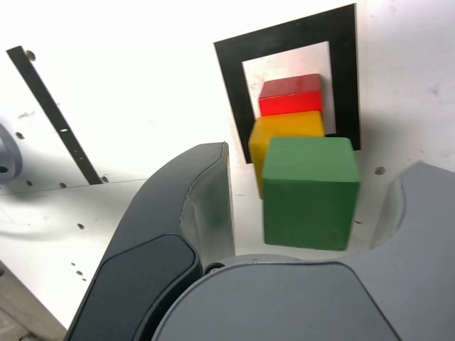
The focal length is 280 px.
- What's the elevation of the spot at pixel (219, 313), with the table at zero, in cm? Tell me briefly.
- Its height is 18.8 cm.
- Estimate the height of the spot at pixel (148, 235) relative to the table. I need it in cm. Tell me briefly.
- It's 17.0 cm up.
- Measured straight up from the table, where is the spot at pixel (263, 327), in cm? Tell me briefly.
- Its height is 19.0 cm.
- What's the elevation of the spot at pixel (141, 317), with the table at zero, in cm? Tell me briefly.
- It's 19.0 cm up.
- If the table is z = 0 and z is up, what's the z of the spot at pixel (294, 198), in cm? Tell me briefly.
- It's 12.3 cm up.
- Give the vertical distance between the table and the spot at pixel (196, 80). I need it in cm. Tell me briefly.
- Its height is 0.0 cm.
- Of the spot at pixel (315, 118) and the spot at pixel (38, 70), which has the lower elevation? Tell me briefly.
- It's the spot at pixel (38, 70).
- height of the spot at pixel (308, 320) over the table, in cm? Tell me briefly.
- Its height is 18.7 cm.
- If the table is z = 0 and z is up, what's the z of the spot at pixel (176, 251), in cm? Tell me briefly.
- It's 17.4 cm up.
